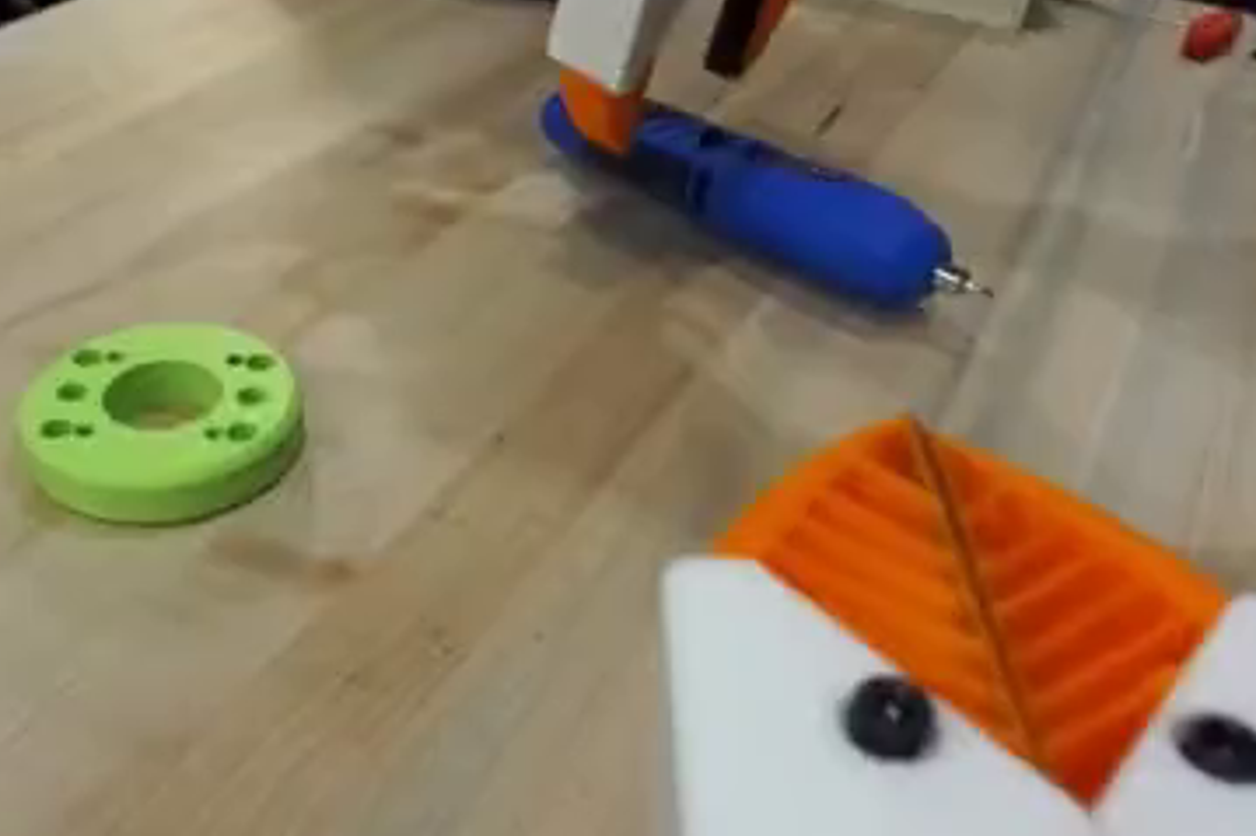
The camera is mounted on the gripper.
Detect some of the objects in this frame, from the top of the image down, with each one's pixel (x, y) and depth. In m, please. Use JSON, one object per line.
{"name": "small red object", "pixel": [1208, 36], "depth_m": 0.792}
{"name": "orange object", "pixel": [610, 120], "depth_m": 0.524}
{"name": "blue screwdriver", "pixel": [865, 243], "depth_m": 0.511}
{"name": "green round disc", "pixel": [141, 424], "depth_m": 0.437}
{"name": "orange object", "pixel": [1005, 596], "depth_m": 0.136}

